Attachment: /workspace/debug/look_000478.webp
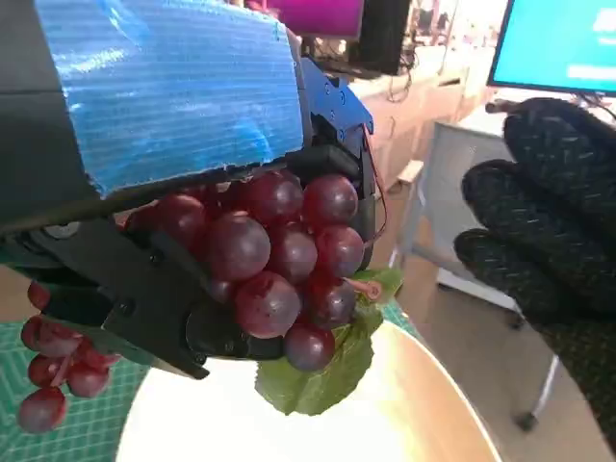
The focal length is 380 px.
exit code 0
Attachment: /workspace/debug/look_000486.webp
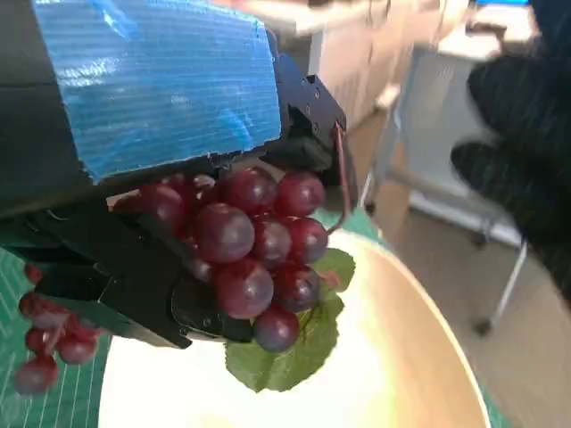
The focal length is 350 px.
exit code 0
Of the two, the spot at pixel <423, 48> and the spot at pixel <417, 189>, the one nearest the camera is the spot at pixel <423, 48>.
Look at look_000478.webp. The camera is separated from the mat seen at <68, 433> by 28 centimeters.
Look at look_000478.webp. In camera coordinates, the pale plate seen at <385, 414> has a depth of 32 centimeters.
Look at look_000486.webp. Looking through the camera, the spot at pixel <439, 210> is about 174 centimeters away.
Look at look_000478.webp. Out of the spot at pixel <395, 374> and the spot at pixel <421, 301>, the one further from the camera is the spot at pixel <421, 301>.
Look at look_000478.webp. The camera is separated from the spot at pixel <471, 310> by 171 centimeters.
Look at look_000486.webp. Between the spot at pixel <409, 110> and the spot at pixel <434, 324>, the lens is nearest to the spot at pixel <434, 324>.
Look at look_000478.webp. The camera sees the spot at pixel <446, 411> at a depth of 29 centimeters.
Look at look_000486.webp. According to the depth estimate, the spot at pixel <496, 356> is 121 centimeters from the camera.
